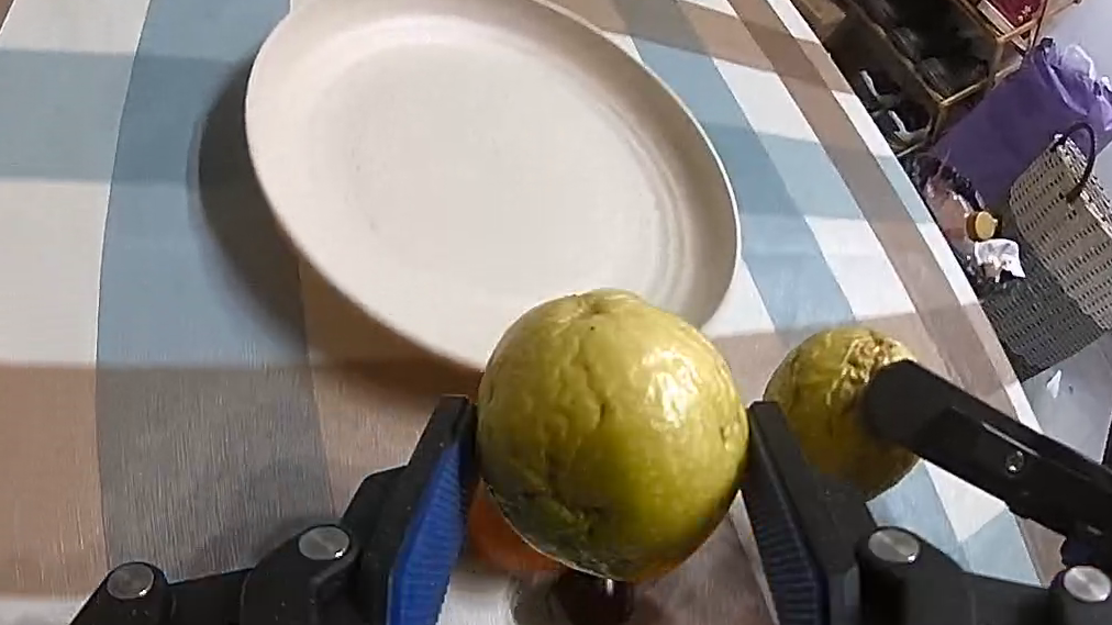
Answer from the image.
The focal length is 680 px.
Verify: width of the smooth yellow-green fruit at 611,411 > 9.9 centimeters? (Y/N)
N.
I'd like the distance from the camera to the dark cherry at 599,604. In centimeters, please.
16.4 centimeters.
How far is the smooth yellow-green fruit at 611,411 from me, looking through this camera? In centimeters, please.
9.6 centimeters.
